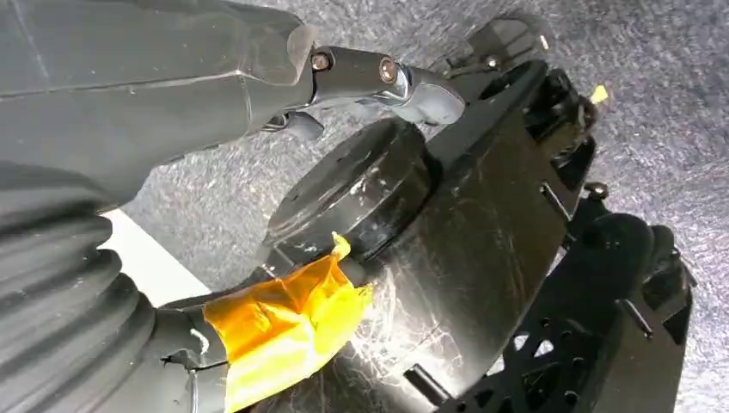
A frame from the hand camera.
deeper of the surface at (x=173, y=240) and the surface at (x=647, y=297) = the surface at (x=173, y=240)
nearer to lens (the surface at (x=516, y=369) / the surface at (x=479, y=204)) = the surface at (x=479, y=204)
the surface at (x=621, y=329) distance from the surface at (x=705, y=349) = 84.5 cm
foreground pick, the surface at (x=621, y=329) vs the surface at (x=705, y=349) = the surface at (x=621, y=329)
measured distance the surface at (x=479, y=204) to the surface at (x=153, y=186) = 108.8 cm
